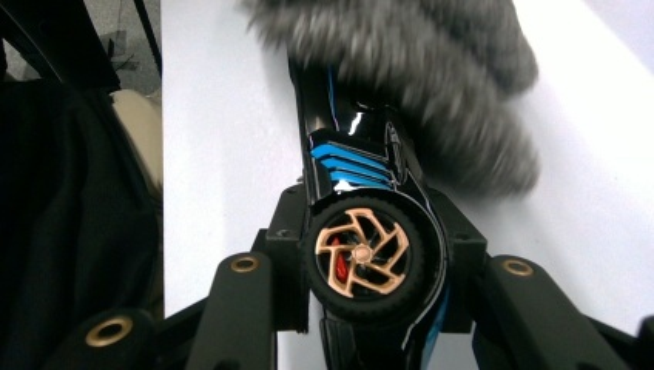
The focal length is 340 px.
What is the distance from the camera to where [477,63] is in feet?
0.364

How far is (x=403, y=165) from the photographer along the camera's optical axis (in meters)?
0.086

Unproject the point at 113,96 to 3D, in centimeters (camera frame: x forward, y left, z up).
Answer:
(31.4, 20.1, 8.4)

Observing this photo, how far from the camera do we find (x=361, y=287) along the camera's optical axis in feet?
0.236

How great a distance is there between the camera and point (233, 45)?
0.622 feet

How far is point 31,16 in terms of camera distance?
1.149 feet

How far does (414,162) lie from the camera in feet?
0.287

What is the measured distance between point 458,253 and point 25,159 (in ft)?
0.890

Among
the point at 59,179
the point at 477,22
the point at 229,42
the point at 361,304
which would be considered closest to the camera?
the point at 361,304

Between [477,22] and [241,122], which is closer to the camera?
[477,22]

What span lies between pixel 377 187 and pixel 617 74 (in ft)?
0.518

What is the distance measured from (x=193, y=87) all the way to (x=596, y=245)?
193 mm

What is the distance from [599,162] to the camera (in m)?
0.138

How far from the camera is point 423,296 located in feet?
0.230

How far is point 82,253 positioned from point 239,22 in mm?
170

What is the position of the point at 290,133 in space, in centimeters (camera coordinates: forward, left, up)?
(15.7, 1.7, 2.4)

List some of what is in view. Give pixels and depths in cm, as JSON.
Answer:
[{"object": "black toy car", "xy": [363, 232], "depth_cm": 7.6}]

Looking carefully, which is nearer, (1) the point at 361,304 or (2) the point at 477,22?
(1) the point at 361,304
